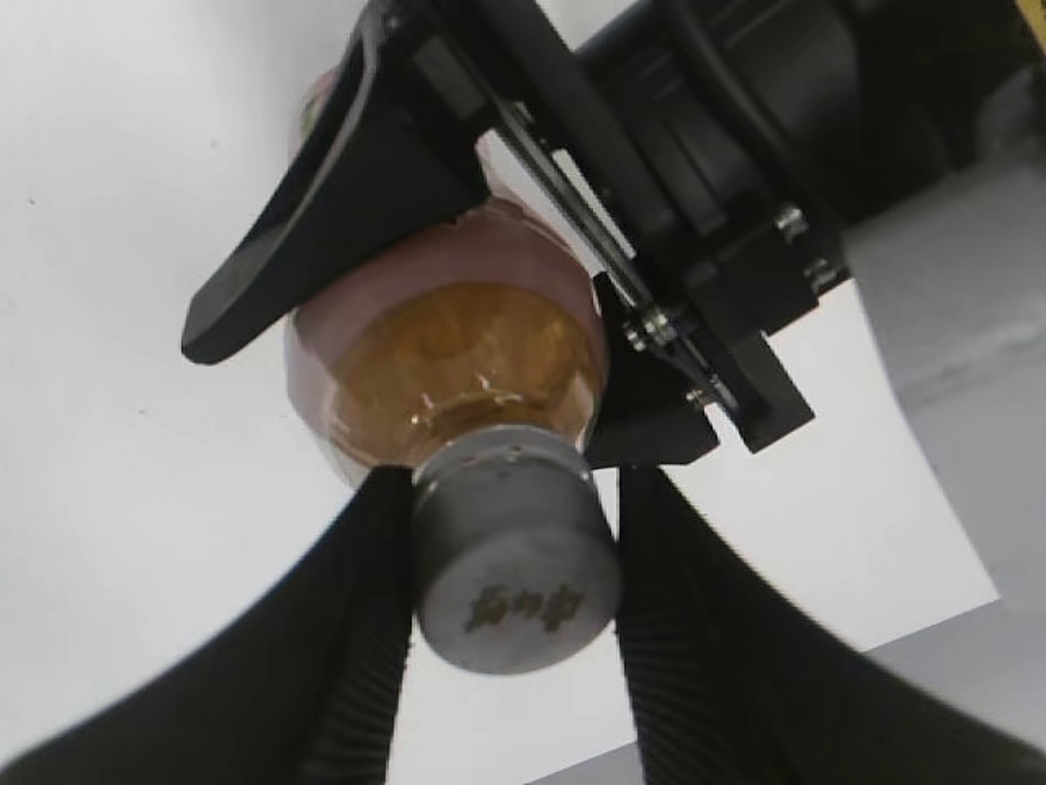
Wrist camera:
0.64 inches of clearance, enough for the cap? No.
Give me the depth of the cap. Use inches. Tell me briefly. The cap is at a depth of 4.1 inches.
